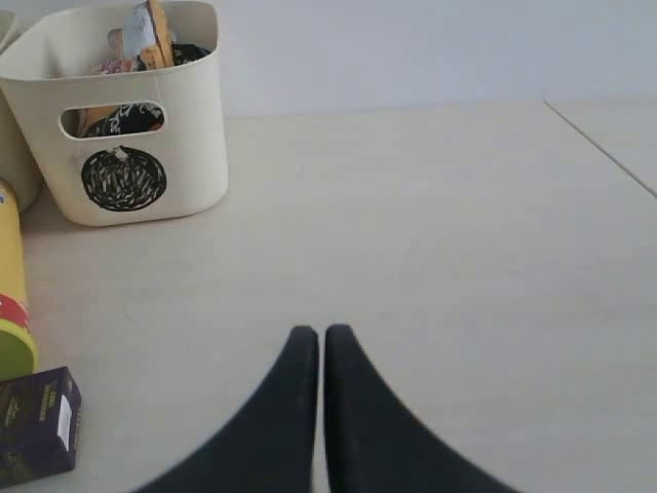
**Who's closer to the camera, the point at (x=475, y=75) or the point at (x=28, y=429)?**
point at (x=28, y=429)

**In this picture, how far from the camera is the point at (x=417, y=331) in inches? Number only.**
14

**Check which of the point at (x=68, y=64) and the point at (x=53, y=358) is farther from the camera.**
point at (x=68, y=64)

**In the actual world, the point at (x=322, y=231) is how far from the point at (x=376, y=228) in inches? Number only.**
2

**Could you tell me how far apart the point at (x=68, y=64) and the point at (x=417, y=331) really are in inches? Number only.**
19

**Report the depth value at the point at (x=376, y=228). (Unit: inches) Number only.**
18

